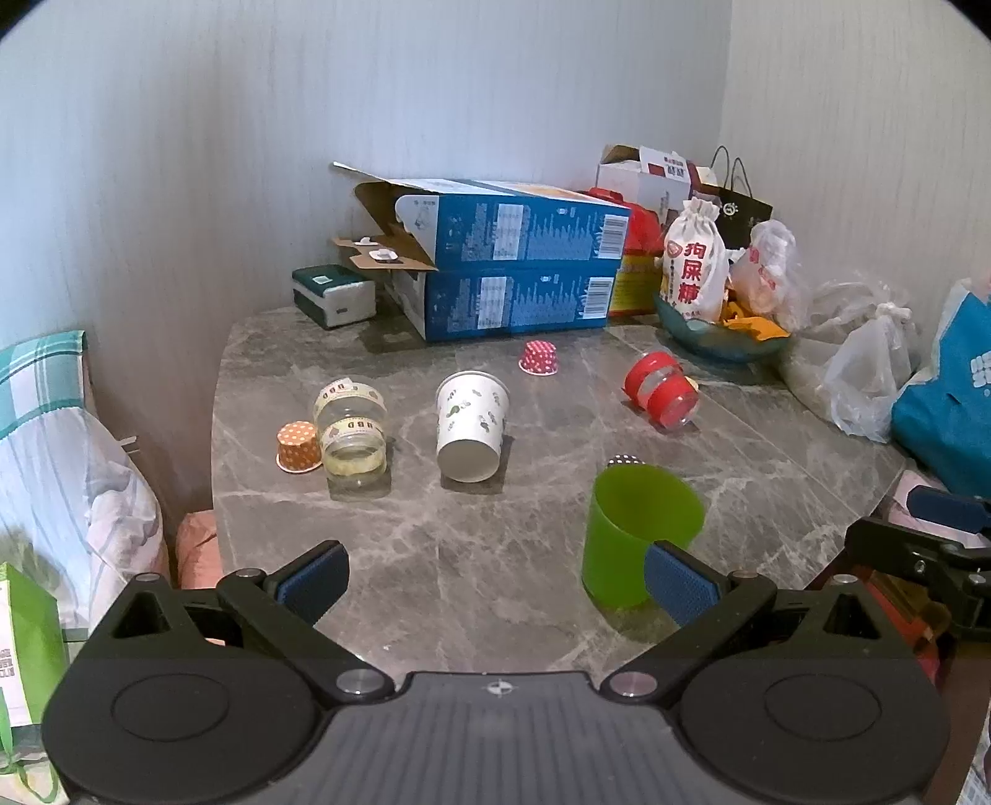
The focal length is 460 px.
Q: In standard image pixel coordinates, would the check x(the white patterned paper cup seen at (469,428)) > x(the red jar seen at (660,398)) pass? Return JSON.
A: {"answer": "no"}
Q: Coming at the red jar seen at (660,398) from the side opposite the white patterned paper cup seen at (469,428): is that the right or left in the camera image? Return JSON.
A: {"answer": "right"}
